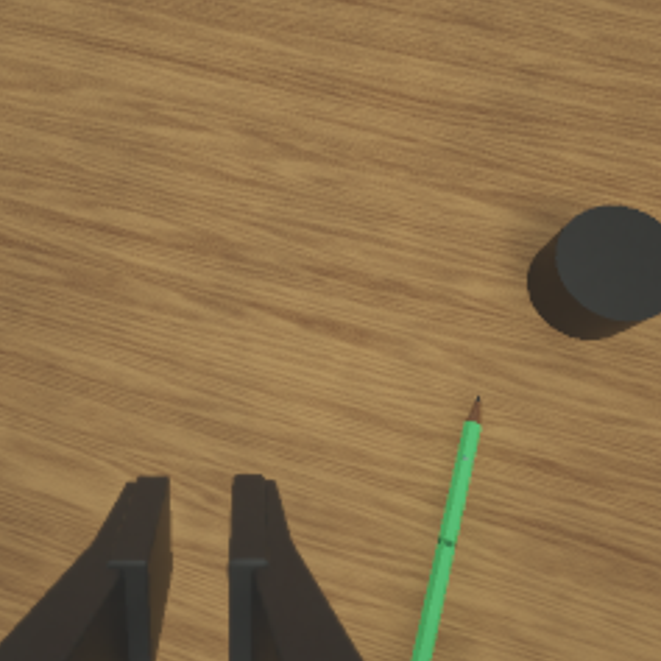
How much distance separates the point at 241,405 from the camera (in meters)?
0.29

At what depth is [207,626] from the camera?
26.6 cm

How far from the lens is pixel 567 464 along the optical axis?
29.2cm

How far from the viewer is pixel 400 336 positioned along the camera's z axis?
301 millimetres

